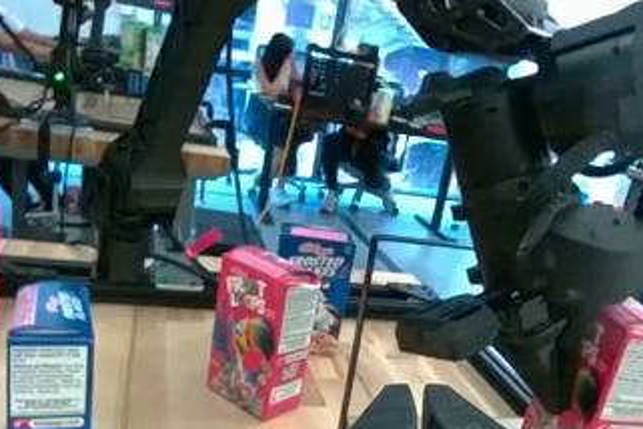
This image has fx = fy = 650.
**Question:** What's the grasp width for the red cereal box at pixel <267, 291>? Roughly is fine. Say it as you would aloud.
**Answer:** eighty-one millimetres

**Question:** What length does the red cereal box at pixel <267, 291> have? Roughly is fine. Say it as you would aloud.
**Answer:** one hundred twenty-nine millimetres

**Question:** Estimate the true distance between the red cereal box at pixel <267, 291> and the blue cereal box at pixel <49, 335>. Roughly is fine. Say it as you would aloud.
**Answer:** one hundred eighty-eight millimetres

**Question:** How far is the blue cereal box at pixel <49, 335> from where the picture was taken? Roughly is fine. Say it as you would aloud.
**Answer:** three hundred thirty-seven millimetres

